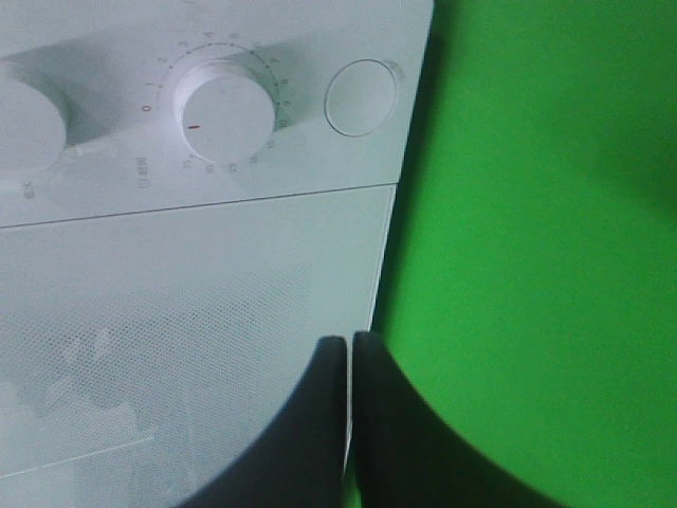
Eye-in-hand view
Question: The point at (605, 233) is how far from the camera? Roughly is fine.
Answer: 18 cm.

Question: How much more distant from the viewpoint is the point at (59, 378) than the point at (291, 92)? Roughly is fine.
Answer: 4 cm.

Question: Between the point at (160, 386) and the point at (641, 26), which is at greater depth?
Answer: The point at (160, 386).

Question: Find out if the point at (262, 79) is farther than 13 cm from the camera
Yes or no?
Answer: Yes.

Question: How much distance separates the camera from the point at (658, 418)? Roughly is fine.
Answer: 16 cm.

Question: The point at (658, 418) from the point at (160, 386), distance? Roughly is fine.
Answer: 23 cm.

